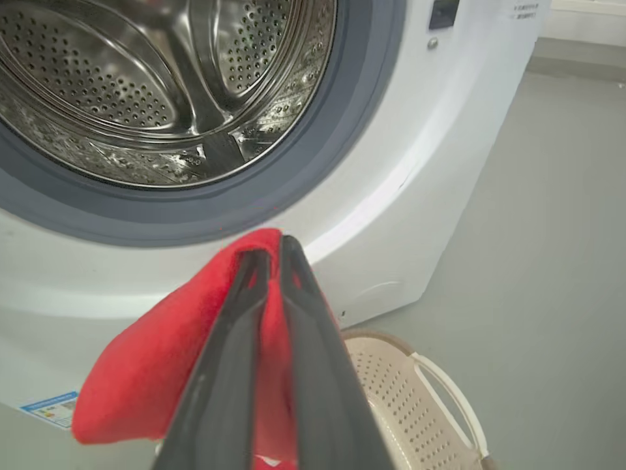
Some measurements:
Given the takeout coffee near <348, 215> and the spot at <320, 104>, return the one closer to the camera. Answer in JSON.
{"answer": null}
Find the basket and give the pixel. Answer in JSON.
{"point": [409, 405]}
